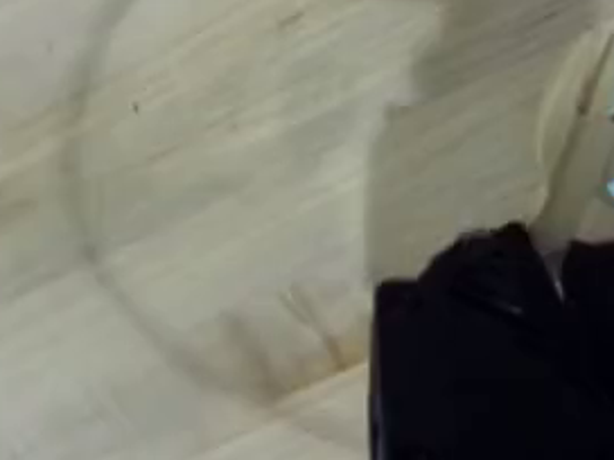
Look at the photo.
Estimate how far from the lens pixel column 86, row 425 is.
About 384 mm

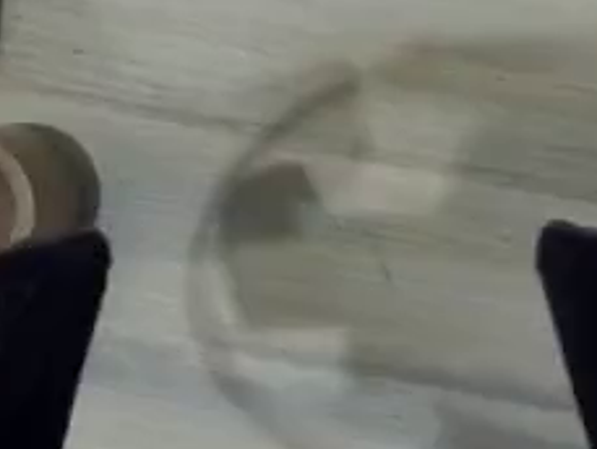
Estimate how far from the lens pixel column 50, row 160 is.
About 368 mm

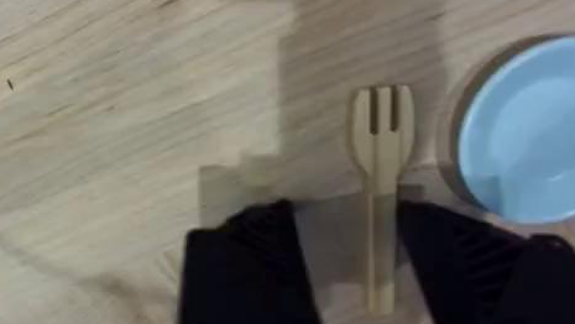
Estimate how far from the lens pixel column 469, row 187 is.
About 204 mm

